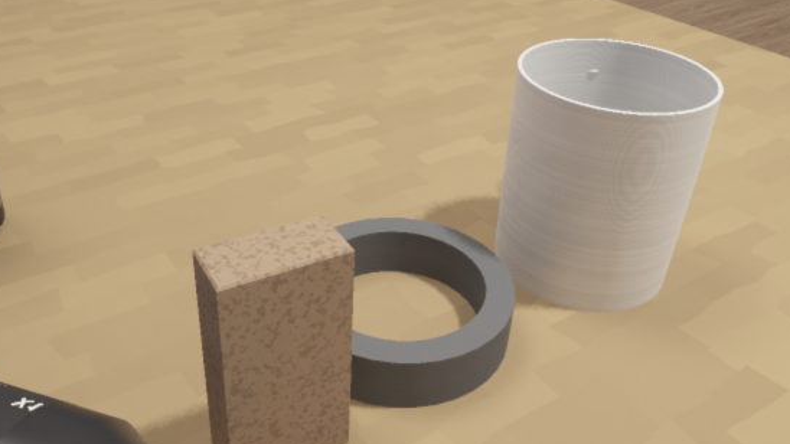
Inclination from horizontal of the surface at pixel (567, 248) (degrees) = 89°
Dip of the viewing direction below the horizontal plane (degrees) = 34°
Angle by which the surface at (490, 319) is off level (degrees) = 0°
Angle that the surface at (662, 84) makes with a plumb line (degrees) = 0°
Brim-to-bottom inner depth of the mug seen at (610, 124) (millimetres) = 97 mm
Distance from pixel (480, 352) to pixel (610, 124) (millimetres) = 105 mm
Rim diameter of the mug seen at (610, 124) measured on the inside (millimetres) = 85 mm
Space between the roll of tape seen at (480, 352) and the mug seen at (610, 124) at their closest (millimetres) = 17 mm
